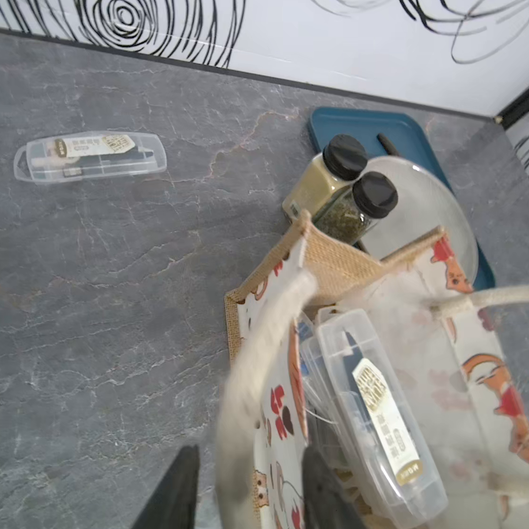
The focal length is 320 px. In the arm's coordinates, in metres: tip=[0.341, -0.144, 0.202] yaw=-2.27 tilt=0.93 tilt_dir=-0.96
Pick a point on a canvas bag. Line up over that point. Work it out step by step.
Canvas bag: at (484, 449)
Spot straight below the gripper: (175, 438)
Offset right in the picture ~ 0.199 m
Offset up in the picture ~ -0.007 m
Picture right, in the arm's axes = (cos(yaw), sin(yaw)) = (cos(-2.27), sin(-2.27)) = (-0.644, -0.765)
Picture up, in the arm's axes = (-sin(yaw), cos(yaw)) = (0.765, -0.644)
Move = offset right * picture right + offset up * picture up = 0.199 * (-0.644, -0.765) + (-0.007) * (0.765, -0.644) = (-0.134, -0.148) m
Goal = tip + move = (0.341, -0.144) + (-0.134, -0.148) = (0.207, -0.292) m
Length of the move = sqrt((-0.134)**2 + (-0.148)**2) = 0.200 m
Lined up before moving (within 0.02 m)? 0.200 >= 0.02, so no
